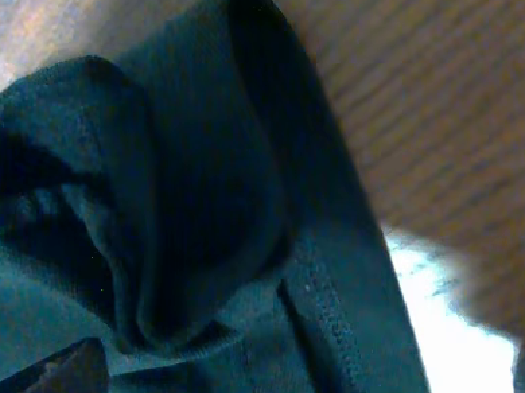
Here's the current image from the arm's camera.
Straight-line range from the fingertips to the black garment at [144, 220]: 0.058 metres.
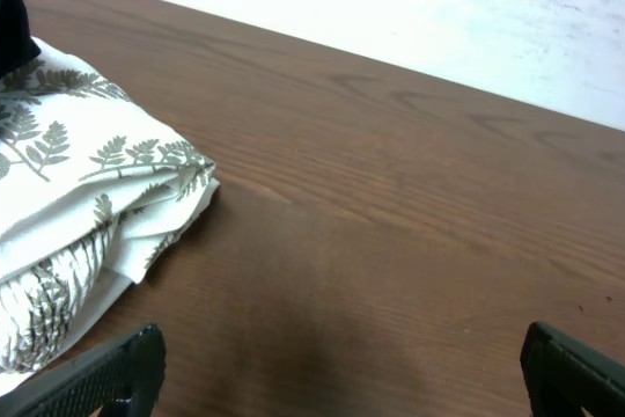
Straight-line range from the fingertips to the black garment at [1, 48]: 0.186 metres.
